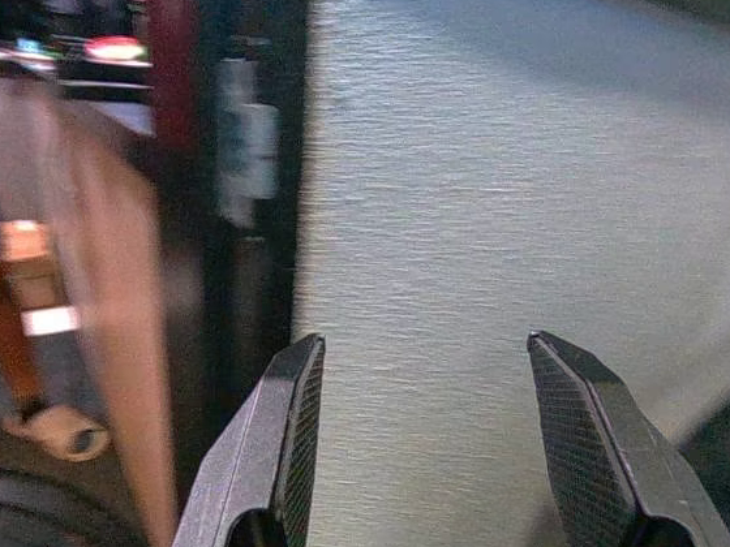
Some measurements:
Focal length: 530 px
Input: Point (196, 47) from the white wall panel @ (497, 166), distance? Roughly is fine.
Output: 18 cm
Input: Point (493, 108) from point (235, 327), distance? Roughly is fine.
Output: 19 cm
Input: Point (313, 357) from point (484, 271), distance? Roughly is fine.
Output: 27 cm
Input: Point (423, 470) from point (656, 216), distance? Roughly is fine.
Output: 31 cm
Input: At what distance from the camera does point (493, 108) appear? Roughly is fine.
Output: 30 cm
